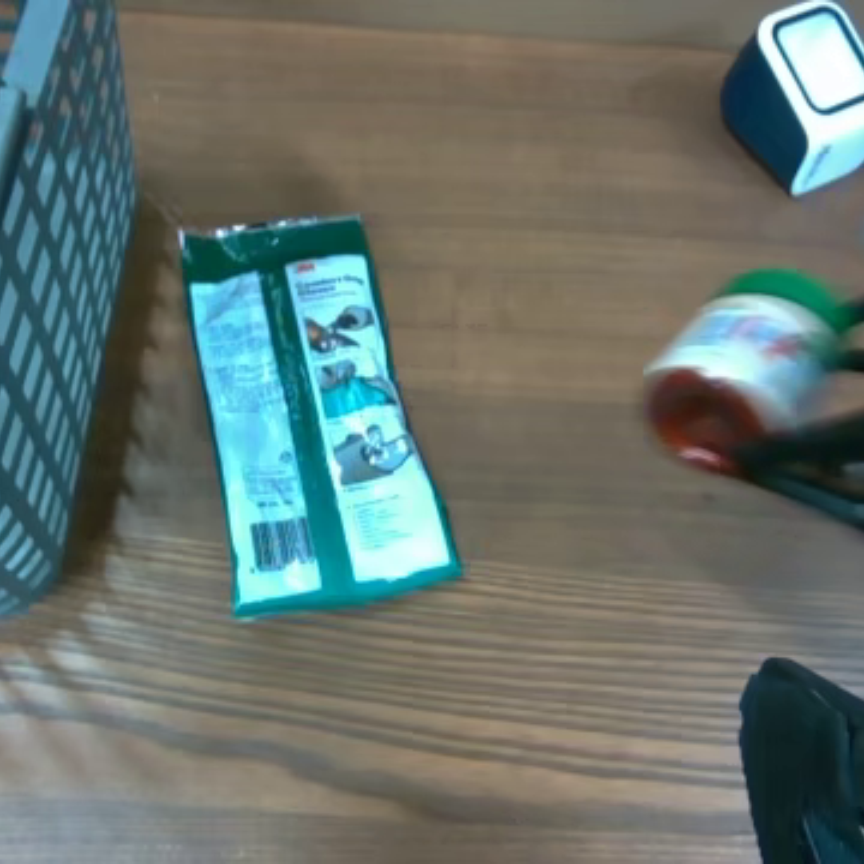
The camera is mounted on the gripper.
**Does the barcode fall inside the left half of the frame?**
Yes

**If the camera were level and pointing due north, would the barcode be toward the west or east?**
West

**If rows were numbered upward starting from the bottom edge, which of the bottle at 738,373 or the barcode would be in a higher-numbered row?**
The bottle

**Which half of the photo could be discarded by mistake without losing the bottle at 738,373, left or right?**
Left

